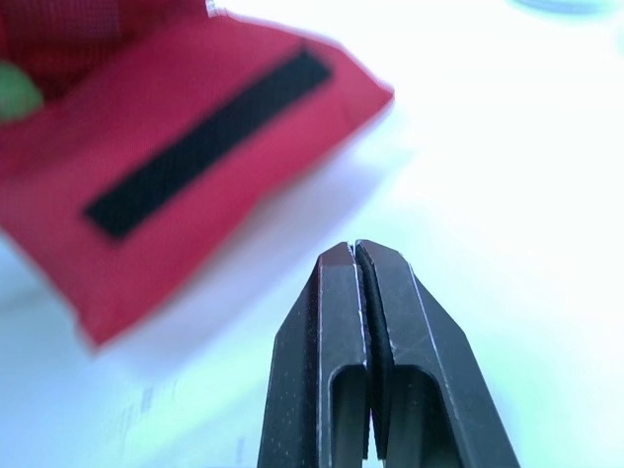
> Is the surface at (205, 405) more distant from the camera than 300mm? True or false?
false
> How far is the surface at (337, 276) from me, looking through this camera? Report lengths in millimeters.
Approximately 73mm.
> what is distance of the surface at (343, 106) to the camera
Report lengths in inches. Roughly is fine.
The surface at (343, 106) sits about 7in away.
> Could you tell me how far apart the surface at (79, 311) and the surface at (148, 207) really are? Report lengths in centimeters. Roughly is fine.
Somewhere around 4cm.
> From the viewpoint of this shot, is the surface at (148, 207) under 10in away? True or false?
true
